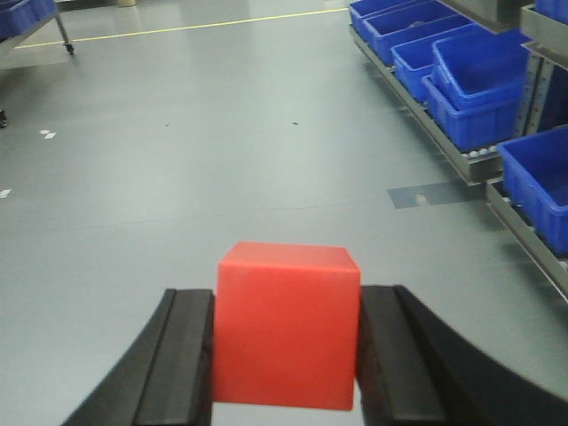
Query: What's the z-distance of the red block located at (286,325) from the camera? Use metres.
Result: 0.11 m
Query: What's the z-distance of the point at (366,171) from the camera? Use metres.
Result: 1.81 m
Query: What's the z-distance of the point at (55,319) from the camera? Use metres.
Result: 1.38 m
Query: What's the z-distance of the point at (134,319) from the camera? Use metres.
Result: 1.34 m
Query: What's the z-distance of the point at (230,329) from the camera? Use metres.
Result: 0.11 m
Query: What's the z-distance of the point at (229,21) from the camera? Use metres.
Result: 3.85 m
